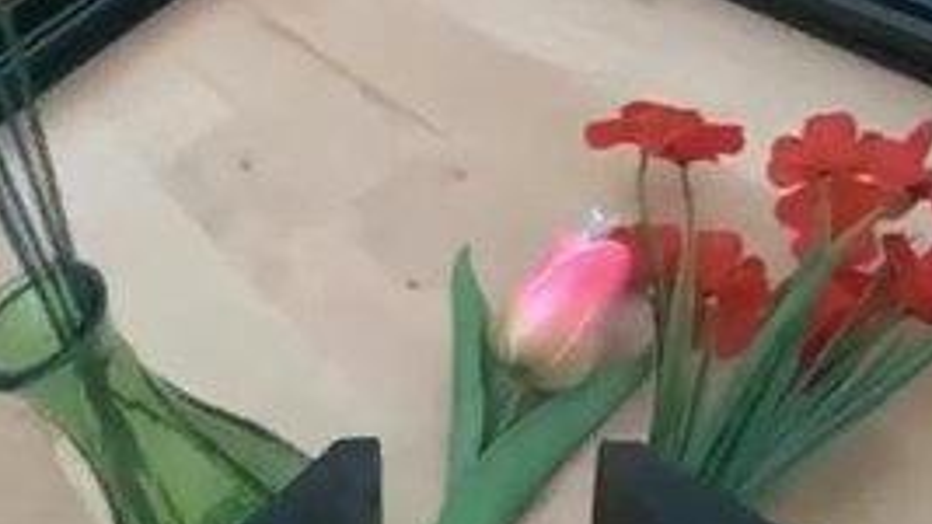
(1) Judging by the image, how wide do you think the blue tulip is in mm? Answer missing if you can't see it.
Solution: missing
